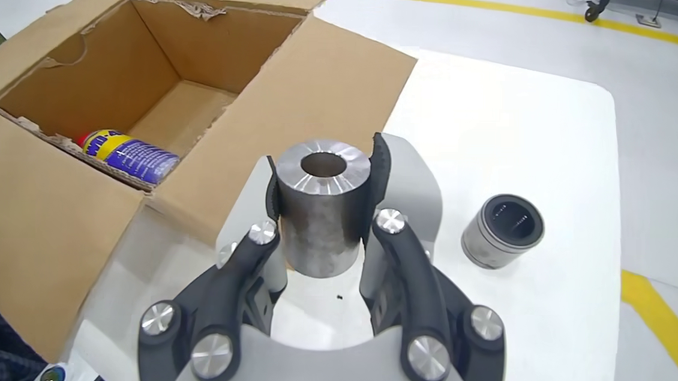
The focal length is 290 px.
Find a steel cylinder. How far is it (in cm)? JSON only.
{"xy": [320, 213], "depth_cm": 10.5}
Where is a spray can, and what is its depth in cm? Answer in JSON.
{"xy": [122, 152], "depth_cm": 34.3}
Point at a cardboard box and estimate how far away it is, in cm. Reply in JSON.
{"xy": [213, 64], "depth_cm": 43.9}
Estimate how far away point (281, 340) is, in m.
0.28
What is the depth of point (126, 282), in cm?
32.9
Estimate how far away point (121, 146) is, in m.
0.35
